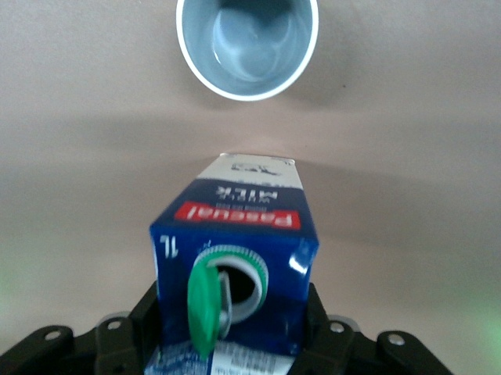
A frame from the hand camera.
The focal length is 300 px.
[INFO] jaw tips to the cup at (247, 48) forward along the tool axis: 113 mm
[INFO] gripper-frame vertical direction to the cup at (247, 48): up
